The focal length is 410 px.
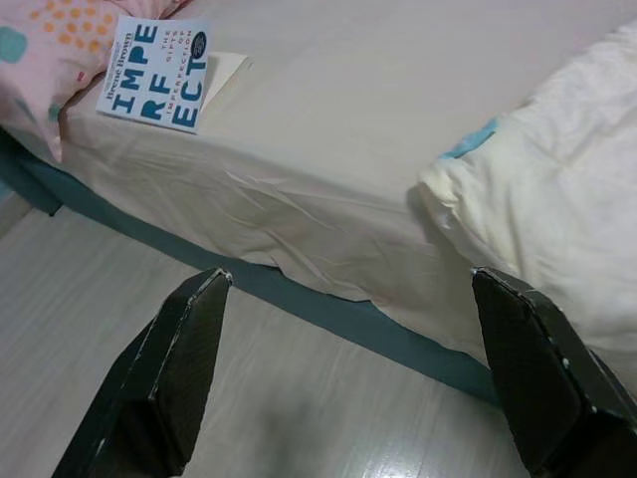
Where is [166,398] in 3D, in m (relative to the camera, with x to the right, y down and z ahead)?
(-0.027, 0.028, 0.071)

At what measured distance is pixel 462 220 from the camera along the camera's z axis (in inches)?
14.28

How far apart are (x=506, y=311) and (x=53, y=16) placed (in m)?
0.769

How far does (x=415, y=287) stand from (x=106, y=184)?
0.563 m

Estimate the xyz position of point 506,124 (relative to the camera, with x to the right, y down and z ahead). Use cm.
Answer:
(17.7, -10.9, 39.0)

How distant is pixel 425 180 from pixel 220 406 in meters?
0.603

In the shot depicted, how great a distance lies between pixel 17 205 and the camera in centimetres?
102.4

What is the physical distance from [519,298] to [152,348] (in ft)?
0.245

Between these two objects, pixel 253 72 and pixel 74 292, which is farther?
pixel 74 292

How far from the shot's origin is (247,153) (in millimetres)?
501

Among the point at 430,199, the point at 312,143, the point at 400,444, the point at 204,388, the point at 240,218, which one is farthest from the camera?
the point at 400,444

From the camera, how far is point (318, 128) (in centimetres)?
50.3

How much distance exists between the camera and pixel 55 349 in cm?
85.1

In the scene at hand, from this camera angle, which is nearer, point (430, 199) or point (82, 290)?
point (430, 199)

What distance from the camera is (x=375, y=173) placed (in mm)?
448

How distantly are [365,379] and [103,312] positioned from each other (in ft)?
1.923

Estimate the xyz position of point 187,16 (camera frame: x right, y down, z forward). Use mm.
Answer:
(-247, -405, 739)

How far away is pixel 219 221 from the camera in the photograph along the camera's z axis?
0.615m

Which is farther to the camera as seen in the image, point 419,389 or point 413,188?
point 419,389

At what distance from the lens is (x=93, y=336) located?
85.9cm

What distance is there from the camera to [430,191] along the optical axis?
0.377m

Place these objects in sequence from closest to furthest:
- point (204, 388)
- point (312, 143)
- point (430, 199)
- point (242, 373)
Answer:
point (204, 388)
point (430, 199)
point (312, 143)
point (242, 373)

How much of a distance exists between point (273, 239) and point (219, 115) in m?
0.184
